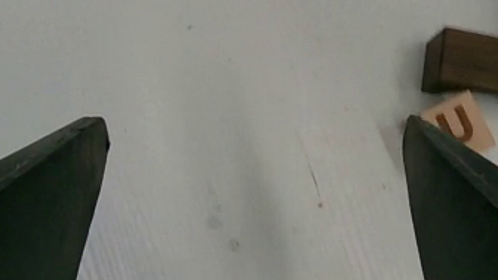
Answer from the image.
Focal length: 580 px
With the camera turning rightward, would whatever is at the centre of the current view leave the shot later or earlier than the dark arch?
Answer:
Earlier.
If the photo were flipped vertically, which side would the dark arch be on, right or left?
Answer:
Right.
